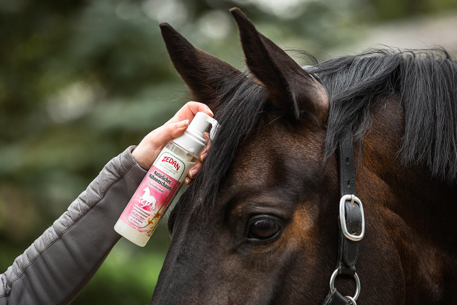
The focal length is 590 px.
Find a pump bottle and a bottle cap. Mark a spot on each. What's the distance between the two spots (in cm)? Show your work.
Pump bottle: at (163, 182), depth ≈ 75.9 cm
Bottle cap: at (197, 133), depth ≈ 77.4 cm
Offset across the image ≈ 7.5 cm
Depth offset = 77.4 - 75.9 = 1.5 cm
Total distance = √(offset across the image² + depth offset²) = √(7.5² + 1.5²) = 7.6 cm
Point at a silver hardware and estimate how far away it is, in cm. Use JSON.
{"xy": [343, 219], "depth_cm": 69.8}
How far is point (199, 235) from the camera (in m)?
0.721
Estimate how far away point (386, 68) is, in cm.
80.5
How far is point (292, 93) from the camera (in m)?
0.712
